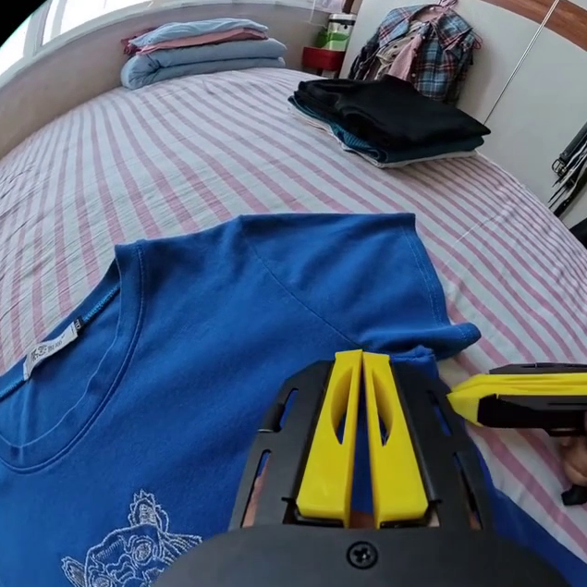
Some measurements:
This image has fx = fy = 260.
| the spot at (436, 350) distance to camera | 204mm |
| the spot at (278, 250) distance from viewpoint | 283mm |
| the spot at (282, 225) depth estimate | 301mm |
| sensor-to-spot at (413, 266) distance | 279mm |
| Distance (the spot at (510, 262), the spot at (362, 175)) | 279mm |
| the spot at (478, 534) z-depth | 29mm |
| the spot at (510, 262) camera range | 314mm |
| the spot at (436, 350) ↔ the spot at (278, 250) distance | 189mm |
